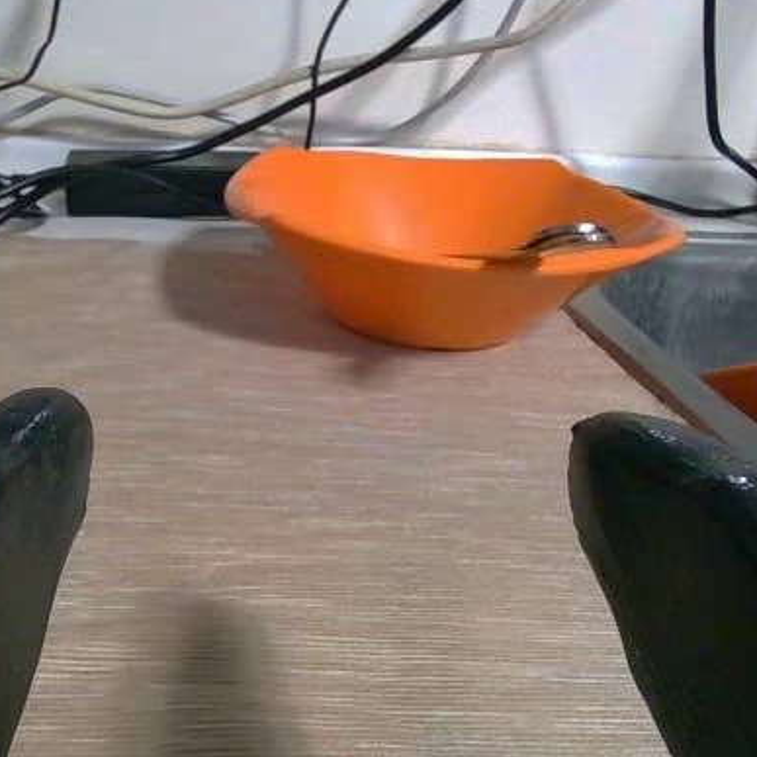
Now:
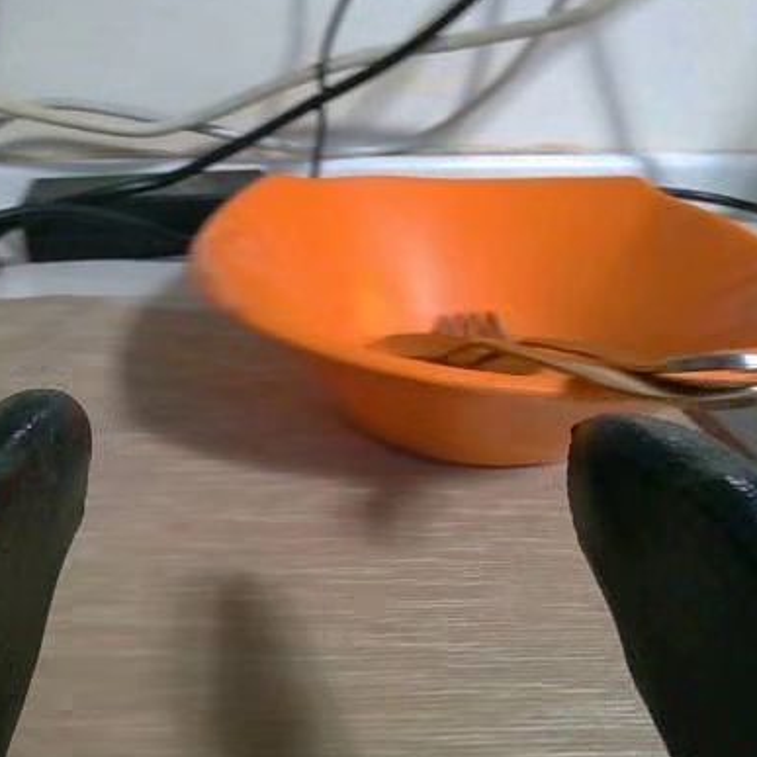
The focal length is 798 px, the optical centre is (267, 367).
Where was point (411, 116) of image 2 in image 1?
[385, 113]
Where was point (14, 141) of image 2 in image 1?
[53, 119]
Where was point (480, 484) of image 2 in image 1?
[429, 359]
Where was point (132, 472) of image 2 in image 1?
[180, 344]
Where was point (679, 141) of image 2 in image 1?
[600, 146]
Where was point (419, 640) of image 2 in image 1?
[387, 431]
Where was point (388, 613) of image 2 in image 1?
[366, 418]
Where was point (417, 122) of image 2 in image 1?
[389, 119]
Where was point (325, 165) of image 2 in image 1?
[314, 148]
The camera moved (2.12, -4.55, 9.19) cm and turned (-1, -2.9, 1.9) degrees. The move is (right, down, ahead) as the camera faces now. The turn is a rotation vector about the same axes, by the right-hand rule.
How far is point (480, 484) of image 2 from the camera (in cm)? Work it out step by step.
In image 1: (429, 359)
Lens distortion: small
With the camera's turn undone = (429, 359) rotated by (1, 2.9, -1.9) degrees = (471, 339)
Disparity in y = 339 - 484 = -145 px
Pixels from centre = 339 - 367 = -28 px
Depth = (focal length · move down - pixels from centre · move ahead) / disparity = (798 · (-4.55) - (-28) · 9.19) / (-145) = (-3630.9 - (-257.32)) / (-145) = -3373.58 / (-145) = 23.3 cm
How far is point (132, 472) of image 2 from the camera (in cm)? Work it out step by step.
In image 1: (180, 344)
Lens distortion: small
With the camera's turn undone = (180, 344) rotated by (1, 2.9, -1.9) degrees = (220, 332)
Disparity in y = 332 - 472 = -140 px
Pixels from centre = 332 - 367 = -35 px
Depth = (focal length · move down - pixels from centre · move ahead) / disparity = (798 · (-4.55) - (-35) · 9.19) / (-140) = (-3630.9 - (-321.65)) / (-140) = -3309.25 / (-140) = 23.6 cm
